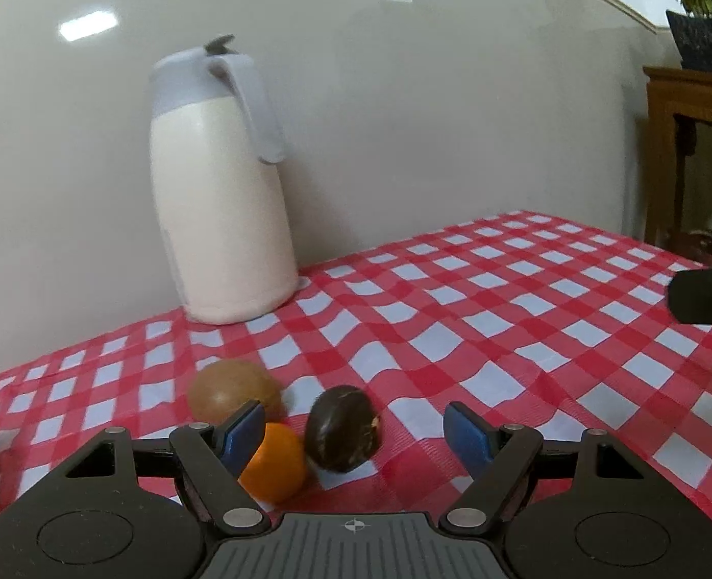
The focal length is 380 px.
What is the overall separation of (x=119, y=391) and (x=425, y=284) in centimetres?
29.7

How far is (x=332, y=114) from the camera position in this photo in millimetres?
451

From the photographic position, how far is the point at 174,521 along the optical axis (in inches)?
2.08

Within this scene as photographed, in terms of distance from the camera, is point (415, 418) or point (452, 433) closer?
point (452, 433)

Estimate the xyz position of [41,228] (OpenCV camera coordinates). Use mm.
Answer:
(-374, -81, 335)

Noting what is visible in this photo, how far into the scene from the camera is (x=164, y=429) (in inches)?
8.64

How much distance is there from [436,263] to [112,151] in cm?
39.6

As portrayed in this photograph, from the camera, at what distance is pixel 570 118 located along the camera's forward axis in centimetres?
63.0

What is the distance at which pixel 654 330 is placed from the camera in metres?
0.237

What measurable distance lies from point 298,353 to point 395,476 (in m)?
0.138

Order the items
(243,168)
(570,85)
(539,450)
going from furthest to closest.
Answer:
(570,85)
(243,168)
(539,450)

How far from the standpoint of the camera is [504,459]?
0.078 metres

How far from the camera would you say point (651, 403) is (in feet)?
0.571

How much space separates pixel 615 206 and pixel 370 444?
925 mm

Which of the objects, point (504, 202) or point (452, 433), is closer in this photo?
point (452, 433)

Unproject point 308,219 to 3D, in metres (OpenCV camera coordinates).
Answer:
(-0.061, -0.090, 0.482)

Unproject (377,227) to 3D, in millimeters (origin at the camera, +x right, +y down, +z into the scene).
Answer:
(30, -86, 527)

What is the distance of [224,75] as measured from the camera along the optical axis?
274mm

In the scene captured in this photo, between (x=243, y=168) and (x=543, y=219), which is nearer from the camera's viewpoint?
(x=243, y=168)

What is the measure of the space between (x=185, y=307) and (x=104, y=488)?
1.049ft

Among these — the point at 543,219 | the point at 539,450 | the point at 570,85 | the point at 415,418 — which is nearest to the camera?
the point at 539,450

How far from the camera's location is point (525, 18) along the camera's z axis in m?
0.519

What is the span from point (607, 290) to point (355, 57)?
0.408 m
